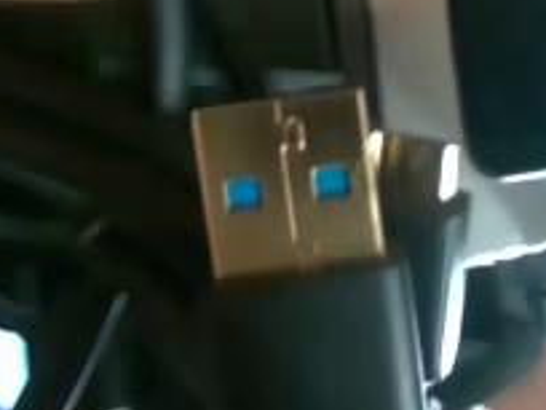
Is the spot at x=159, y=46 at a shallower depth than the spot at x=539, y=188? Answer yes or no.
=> yes
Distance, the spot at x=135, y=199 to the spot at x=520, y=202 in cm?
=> 7.1 cm
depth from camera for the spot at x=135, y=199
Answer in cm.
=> 9.4 cm
